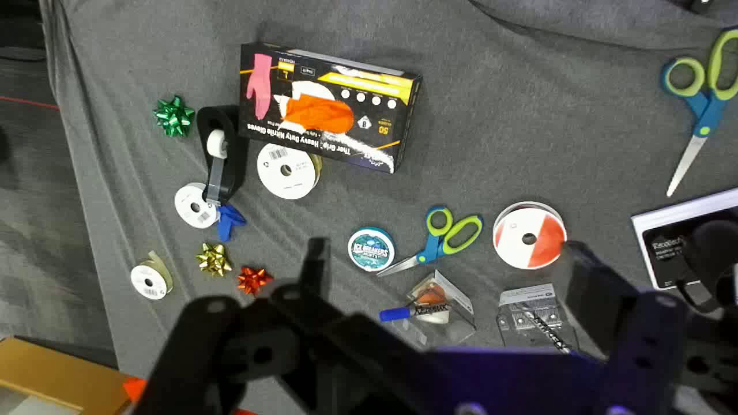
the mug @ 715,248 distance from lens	51.3cm
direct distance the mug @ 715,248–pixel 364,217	47.9cm
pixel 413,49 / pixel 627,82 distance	27.9cm
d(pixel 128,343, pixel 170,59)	73.7cm
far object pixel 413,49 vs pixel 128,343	pixel 128,343
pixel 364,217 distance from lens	72.5cm
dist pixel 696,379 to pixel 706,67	54.8cm
